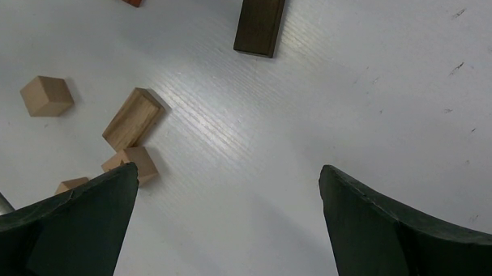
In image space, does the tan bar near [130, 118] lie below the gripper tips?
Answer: No.
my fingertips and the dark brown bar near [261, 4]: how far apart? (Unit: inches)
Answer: My estimate: 5.9 in.
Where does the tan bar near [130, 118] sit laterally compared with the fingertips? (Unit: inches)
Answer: 3.7 in left or so.
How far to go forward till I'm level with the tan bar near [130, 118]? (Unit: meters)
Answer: Estimated 0.110 m.
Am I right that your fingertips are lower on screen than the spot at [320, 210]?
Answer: No.
